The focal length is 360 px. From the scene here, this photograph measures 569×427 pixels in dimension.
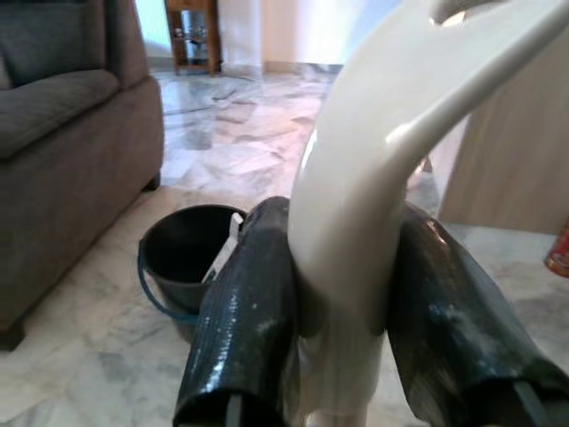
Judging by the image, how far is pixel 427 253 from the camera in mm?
68

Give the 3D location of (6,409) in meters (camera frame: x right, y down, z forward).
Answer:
(-0.635, 0.467, 0.812)

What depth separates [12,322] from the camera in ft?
2.841

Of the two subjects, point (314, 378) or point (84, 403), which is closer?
point (314, 378)

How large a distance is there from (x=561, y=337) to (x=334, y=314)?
1163 mm

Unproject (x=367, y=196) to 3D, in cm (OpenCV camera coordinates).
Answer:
(1.3, -0.1, 5.5)

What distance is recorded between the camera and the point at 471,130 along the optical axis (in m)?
1.134

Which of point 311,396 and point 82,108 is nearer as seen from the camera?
point 311,396

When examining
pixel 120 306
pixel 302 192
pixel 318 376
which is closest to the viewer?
pixel 302 192

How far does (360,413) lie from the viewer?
0.101 m

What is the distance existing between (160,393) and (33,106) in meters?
0.747

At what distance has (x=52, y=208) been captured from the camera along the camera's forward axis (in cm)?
89.9

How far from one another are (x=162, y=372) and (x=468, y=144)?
1.127 m

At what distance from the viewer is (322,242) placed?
0.201 ft

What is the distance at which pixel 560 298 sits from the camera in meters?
1.035

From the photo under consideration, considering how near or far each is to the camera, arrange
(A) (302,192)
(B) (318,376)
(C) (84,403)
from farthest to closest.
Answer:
(C) (84,403), (B) (318,376), (A) (302,192)

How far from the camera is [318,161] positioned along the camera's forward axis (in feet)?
0.199

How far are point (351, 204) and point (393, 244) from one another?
1.3 centimetres

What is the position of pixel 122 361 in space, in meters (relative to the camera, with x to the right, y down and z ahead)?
(-0.408, 0.391, 0.885)

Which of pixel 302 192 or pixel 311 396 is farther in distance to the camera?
pixel 311 396

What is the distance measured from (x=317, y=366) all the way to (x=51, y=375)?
1.041 m

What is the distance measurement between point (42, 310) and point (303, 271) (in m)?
1.200

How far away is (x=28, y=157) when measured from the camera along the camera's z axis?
0.840 m
